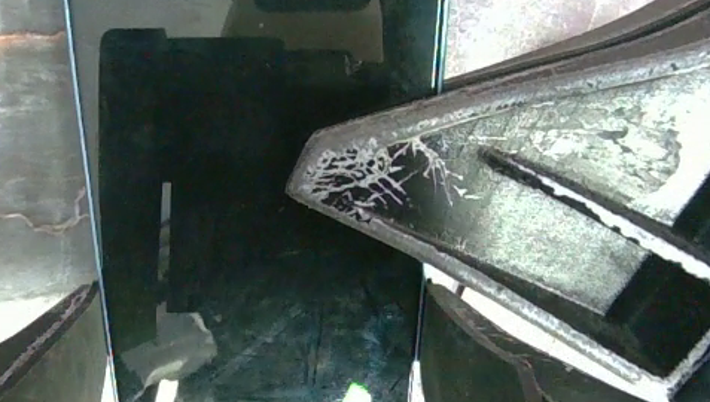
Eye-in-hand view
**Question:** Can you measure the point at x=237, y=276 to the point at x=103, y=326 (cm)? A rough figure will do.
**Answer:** 3 cm

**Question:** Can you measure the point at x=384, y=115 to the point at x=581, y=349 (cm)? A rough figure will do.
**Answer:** 6 cm

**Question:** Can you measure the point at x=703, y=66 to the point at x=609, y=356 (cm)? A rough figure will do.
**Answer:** 5 cm

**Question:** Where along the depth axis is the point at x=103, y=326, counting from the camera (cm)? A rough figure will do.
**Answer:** 13 cm

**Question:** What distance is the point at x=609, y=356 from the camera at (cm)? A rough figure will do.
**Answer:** 13 cm

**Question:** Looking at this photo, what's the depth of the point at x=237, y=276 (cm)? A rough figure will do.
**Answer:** 14 cm

